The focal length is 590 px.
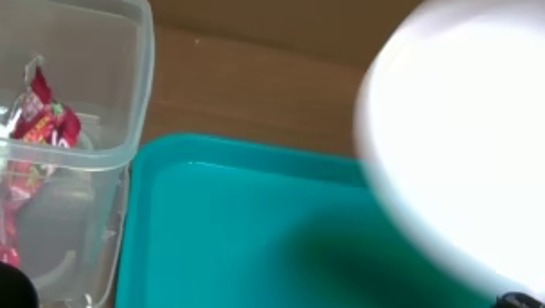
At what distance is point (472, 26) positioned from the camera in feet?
0.96

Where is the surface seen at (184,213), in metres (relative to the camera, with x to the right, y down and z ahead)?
(-0.056, 0.037, 0.367)

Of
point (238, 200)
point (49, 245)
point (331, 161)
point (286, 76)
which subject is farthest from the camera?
point (286, 76)

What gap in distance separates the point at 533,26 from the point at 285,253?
186mm

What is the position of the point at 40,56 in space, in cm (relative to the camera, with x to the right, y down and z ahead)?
(-15.6, -6.5, 37.6)

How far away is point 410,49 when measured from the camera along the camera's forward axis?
279 mm

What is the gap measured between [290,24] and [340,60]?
7.2 centimetres

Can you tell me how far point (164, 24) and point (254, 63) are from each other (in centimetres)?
10.6

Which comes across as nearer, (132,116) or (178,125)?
(132,116)

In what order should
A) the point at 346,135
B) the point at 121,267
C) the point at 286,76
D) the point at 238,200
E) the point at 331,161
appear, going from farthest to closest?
the point at 286,76 > the point at 346,135 > the point at 331,161 > the point at 238,200 > the point at 121,267

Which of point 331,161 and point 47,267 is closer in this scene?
point 47,267

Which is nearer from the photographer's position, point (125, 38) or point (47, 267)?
point (47, 267)

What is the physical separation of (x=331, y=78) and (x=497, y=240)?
1.206ft

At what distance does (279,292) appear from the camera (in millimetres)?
338

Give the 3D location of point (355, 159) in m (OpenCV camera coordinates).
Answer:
(0.065, 0.004, 0.483)

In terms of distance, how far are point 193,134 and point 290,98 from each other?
15.5 cm

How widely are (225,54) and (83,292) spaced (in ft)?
1.13

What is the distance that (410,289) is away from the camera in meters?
0.37

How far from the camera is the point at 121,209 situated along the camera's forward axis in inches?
13.22

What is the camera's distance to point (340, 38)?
2.061ft

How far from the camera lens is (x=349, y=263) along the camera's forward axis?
37.5cm

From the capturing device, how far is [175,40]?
57.6cm

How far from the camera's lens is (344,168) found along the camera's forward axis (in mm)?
443
